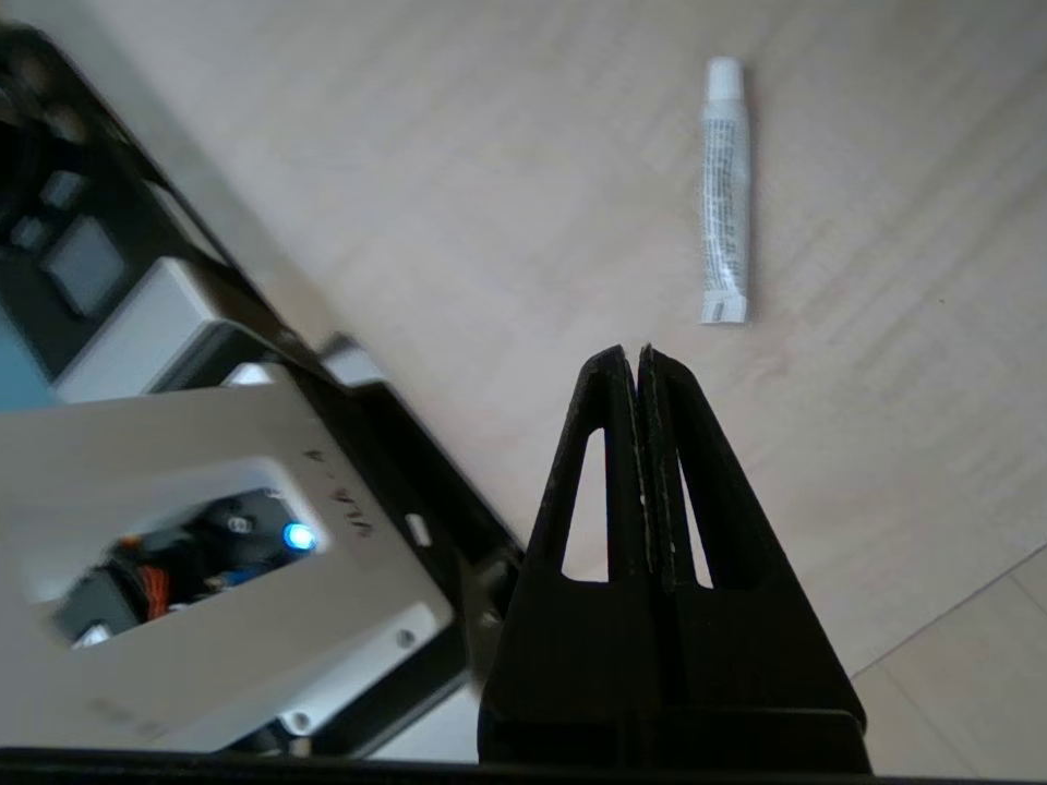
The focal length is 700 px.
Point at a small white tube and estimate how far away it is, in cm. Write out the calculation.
Pixel: (723, 112)
Edge pixels: (724, 322), (728, 58)
Size in the image = √((728 - 724)² + (322 - 58)²) = 264 px
Physical size ≈ 7.5 cm
Depth = focal length × physical size / size in the image = 700 × 7.5 / 264 = 19.9 cm
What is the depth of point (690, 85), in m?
0.206
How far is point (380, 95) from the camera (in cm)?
24.8
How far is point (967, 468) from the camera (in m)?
0.193
